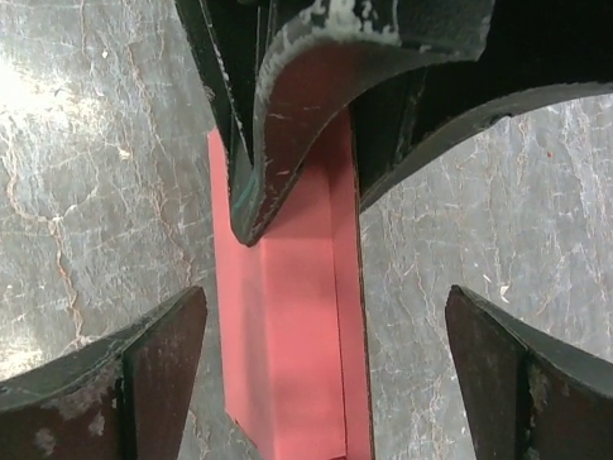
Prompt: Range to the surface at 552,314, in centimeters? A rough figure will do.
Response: 35 cm.

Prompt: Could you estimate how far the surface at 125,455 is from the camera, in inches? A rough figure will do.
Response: 4 in.

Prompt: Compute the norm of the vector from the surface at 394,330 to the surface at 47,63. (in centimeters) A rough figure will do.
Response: 22 cm.

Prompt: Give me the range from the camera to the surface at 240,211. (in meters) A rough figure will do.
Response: 0.15 m.

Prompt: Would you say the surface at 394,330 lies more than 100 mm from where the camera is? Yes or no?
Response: Yes.

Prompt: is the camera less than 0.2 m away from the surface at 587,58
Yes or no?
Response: Yes.

